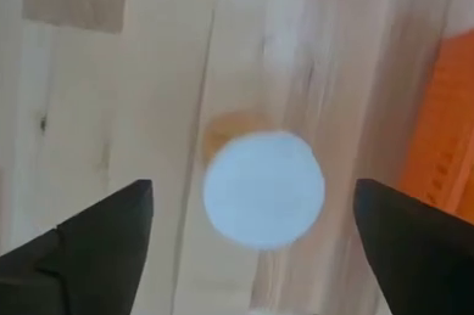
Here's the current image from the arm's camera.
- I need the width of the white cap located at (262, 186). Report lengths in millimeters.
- 45 millimeters
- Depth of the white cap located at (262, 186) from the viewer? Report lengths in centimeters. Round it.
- 14 centimeters
